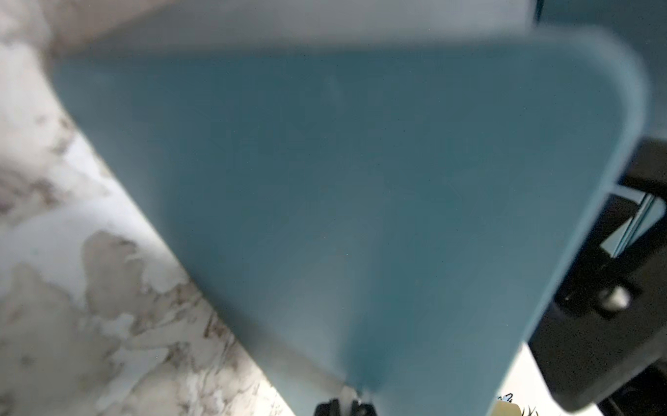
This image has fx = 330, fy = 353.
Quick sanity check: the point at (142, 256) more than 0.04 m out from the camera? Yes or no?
yes
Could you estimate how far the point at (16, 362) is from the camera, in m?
0.047 m
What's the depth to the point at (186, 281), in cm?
7.7 cm
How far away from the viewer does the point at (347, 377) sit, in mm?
91 mm
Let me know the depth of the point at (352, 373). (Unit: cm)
8.8 cm
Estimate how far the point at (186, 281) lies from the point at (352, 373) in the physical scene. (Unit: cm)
4.9 cm
